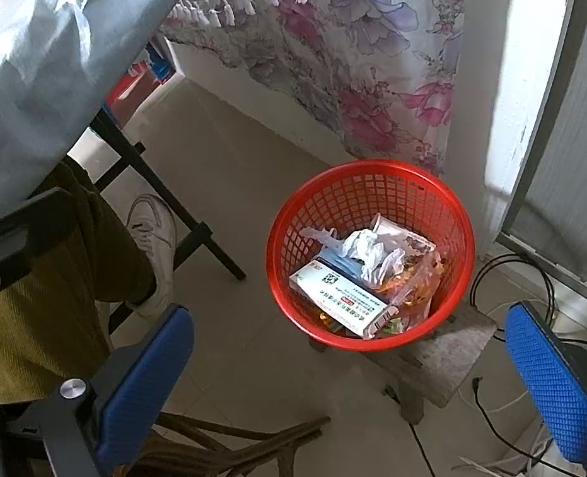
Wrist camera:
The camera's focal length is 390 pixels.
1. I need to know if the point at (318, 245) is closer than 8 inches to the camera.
no
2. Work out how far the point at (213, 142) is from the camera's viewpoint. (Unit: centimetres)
roughly 113.6 centimetres
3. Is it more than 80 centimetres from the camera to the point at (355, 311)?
no
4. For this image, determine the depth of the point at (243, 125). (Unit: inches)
roughly 44.6 inches
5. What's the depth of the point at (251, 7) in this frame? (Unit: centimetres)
roughly 35.2 centimetres
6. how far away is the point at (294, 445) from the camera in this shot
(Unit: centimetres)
roughly 56.8 centimetres
